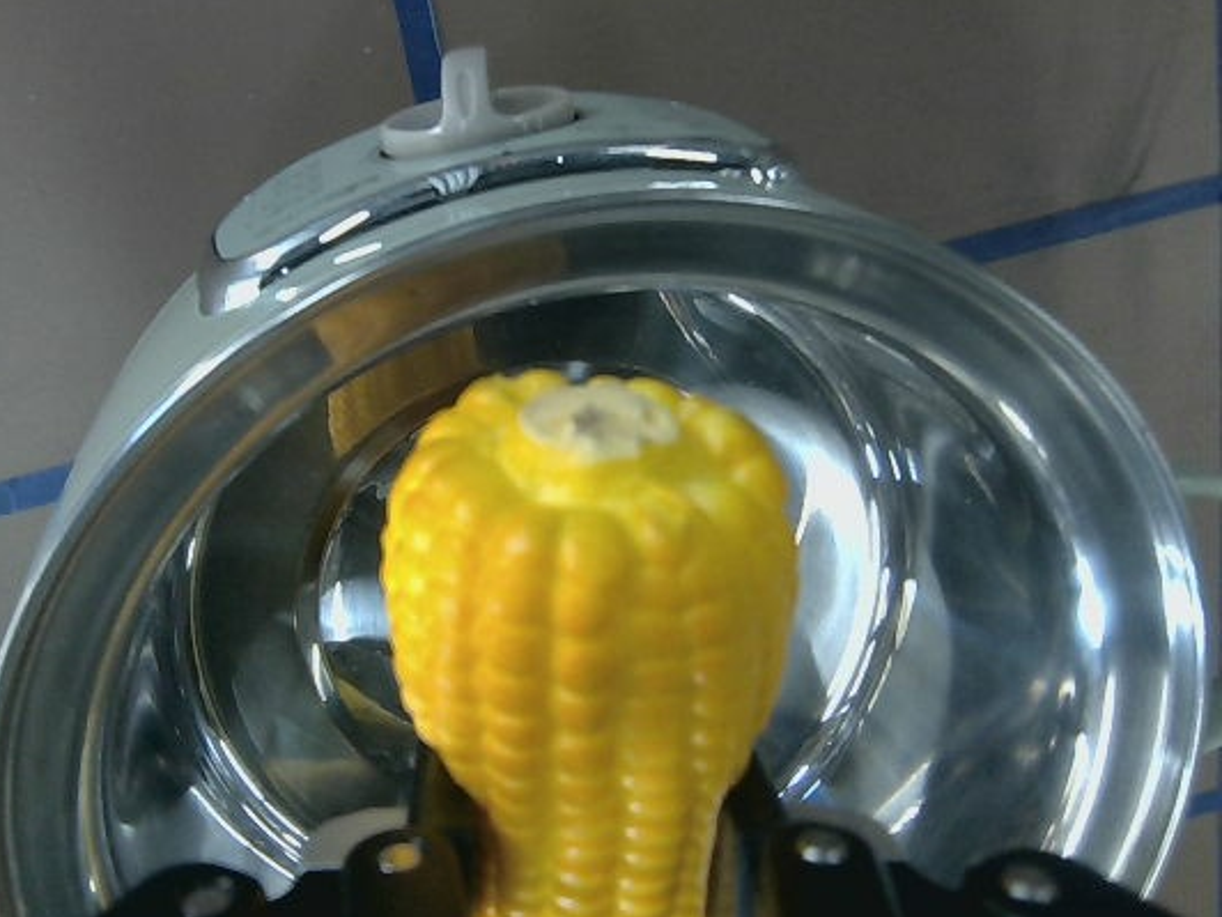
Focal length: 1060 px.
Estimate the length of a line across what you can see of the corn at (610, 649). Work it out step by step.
True span ≈ 4.5 cm
Edges: (393, 649), (784, 649)
Apparent span = 784 − 393 = 391 px
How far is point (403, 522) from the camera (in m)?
0.12
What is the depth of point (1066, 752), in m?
0.23
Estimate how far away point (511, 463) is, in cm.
11.6
